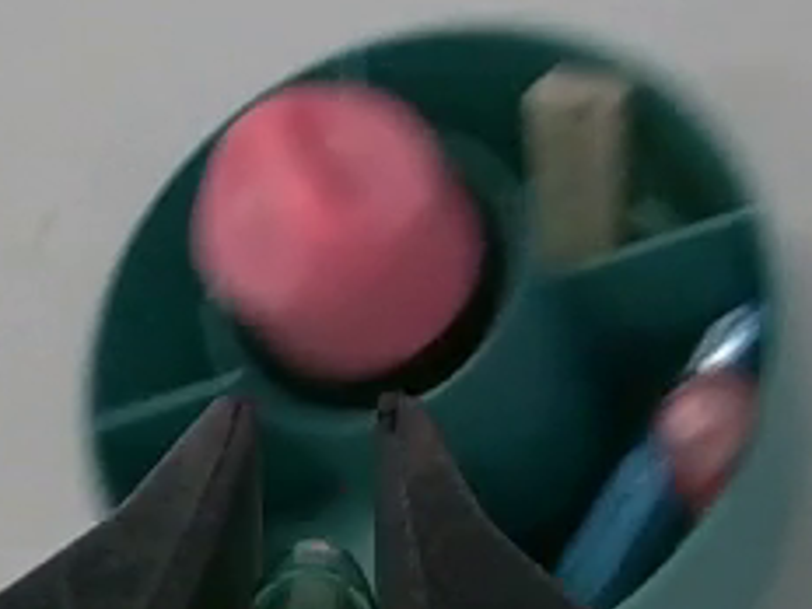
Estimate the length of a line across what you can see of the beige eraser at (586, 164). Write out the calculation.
True size ≈ 2.2 cm
Edges: (530, 164), (628, 164)
Size in pixels = 628 - 530 = 98 px
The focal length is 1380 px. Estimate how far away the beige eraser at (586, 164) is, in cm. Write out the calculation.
Distance = focal length × true size / size in pixels = 1380 × 2.2 / 98 = 31.0 cm
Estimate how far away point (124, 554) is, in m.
0.098
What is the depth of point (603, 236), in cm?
30.1
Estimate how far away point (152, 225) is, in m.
0.311
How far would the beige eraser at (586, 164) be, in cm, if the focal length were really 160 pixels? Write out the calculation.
Distance = focal length × true size / size in pixels = 160 × 2.2 / 98 = 3.6 cm
